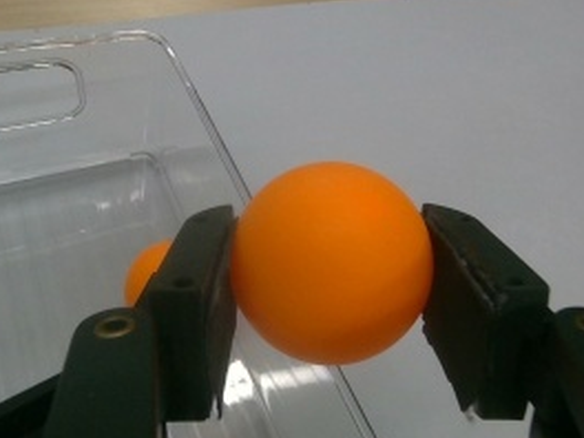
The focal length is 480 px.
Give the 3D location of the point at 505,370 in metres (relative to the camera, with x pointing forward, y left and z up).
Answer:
(0.073, -0.032, -0.023)

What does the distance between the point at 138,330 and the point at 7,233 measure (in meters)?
0.185

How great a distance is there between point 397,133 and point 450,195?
2.16 inches

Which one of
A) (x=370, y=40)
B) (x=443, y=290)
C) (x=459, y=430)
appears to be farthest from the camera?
(x=370, y=40)

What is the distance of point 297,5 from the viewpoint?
37.7 centimetres

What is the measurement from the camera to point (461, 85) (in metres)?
0.370

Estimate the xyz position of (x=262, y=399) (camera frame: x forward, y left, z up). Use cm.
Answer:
(20.2, 1.3, -7.6)

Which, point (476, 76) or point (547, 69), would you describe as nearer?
point (476, 76)

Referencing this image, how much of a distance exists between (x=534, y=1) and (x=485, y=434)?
44.0 centimetres

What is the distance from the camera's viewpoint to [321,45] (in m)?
0.355

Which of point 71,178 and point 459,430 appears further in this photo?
point 71,178

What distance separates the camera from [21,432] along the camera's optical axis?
0.203 feet

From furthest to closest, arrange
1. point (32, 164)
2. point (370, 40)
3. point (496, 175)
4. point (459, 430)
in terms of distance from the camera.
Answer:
point (370, 40) > point (496, 175) > point (32, 164) > point (459, 430)

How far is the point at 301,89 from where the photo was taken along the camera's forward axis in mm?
323

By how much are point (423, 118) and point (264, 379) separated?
216 millimetres

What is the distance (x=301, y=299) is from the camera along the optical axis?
0.268 feet

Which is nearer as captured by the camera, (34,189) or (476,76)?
(34,189)

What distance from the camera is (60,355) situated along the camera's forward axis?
0.193m

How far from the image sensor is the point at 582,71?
424mm

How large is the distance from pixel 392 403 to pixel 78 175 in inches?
7.43

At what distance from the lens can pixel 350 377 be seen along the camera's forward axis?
8.63 inches

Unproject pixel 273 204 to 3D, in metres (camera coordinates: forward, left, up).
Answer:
(0.086, 0.003, 0.003)
